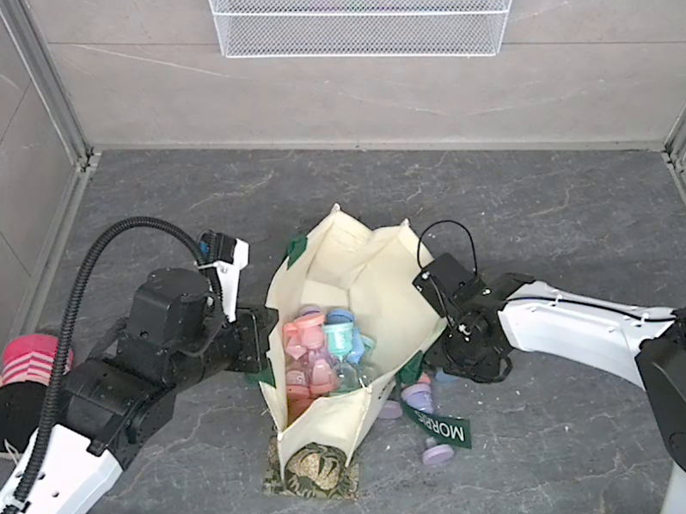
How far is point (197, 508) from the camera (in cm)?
82.2
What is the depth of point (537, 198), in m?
1.16
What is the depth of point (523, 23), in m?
1.06
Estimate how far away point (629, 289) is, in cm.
103.6
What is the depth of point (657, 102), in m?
1.20
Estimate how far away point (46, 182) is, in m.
1.18
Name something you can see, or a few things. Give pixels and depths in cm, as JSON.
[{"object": "white wire mesh basket", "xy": [421, 9], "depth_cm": 95.6}]
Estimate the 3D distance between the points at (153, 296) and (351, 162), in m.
0.72
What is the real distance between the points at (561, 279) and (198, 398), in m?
0.61
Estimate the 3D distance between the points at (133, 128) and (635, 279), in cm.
96.6
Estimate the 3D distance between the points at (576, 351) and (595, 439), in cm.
36.2
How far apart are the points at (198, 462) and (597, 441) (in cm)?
55.4
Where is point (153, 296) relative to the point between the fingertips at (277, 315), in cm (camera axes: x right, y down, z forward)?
-8.1, -5.5, -21.6
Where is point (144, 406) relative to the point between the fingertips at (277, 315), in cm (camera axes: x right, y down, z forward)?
-8.0, 3.1, -24.0
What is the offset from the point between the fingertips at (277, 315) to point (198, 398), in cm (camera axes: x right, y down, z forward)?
-13.5, 15.2, 16.5
